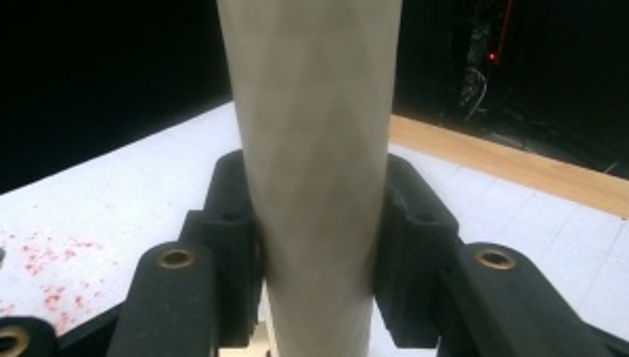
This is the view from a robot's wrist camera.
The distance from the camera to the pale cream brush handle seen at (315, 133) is seven centimetres.
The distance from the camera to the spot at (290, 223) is eight centimetres.
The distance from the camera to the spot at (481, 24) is one hundred seventy-seven centimetres.
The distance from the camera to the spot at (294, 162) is seven centimetres.
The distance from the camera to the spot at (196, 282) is six centimetres.
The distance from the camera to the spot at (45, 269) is twenty-nine centimetres.
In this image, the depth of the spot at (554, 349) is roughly six centimetres.
